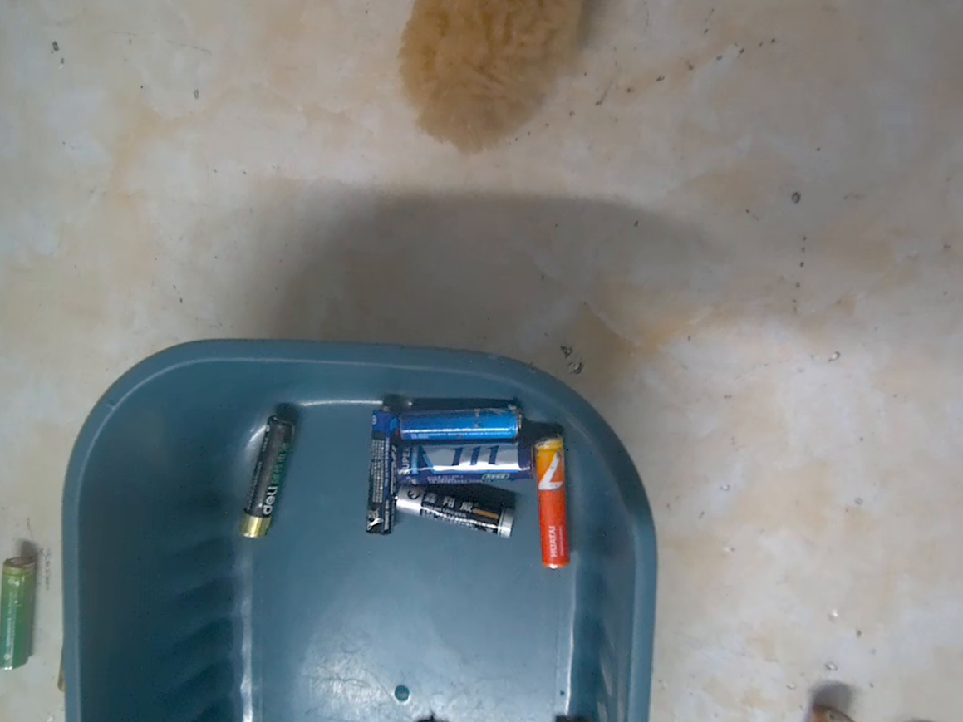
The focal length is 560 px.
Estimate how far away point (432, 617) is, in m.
0.212
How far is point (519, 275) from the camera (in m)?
0.199
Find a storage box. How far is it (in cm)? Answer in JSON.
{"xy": [144, 550], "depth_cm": 17.8}
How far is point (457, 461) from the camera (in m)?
0.192
